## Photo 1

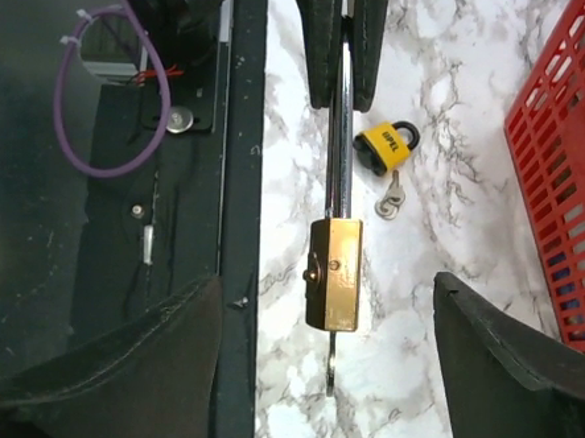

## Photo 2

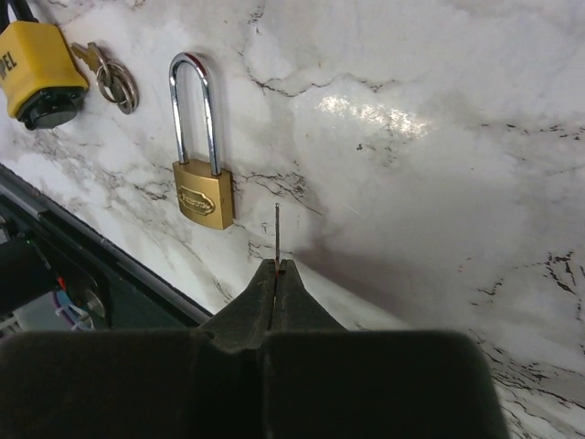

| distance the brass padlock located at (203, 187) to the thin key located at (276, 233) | 4 cm |
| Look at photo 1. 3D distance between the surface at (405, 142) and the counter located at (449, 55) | 13 cm |
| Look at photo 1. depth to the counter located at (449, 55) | 58 cm |
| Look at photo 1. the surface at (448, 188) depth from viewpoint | 53 cm |
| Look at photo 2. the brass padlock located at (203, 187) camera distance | 16 cm |
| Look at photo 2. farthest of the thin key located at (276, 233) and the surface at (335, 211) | the thin key located at (276, 233) |
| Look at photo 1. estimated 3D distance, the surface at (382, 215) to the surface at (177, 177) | 20 cm |
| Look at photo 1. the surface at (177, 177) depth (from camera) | 52 cm |
